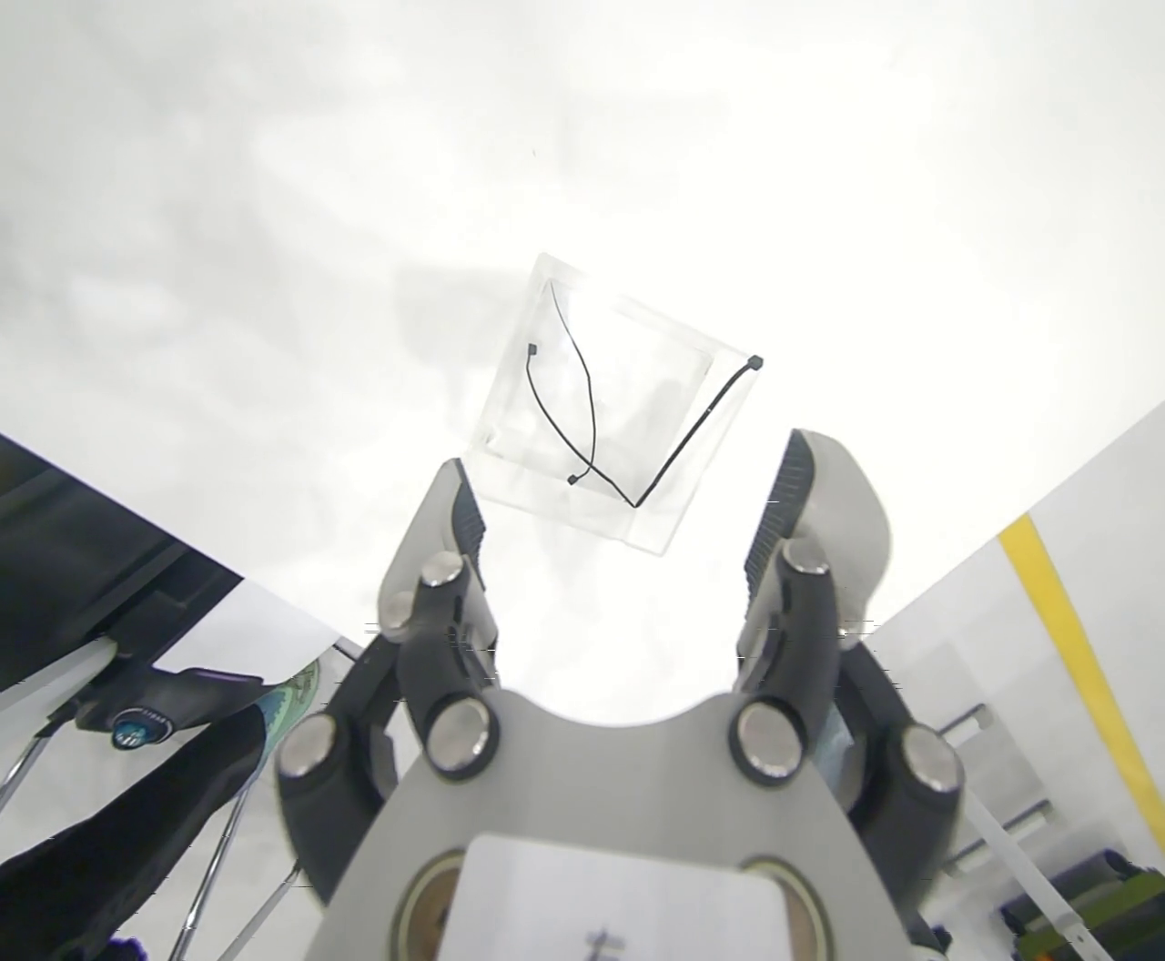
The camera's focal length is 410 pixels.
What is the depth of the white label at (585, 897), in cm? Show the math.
Actual size: about 3.7 cm
Edges: (454, 897), (784, 897)
Apparent size = 784 - 454 = 330 px
Depth = focal length * actual size / apparent size = 410 * 3.7 / 330 = 4.6 cm
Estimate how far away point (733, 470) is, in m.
0.220
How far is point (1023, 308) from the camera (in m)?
0.216
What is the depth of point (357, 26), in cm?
14.5
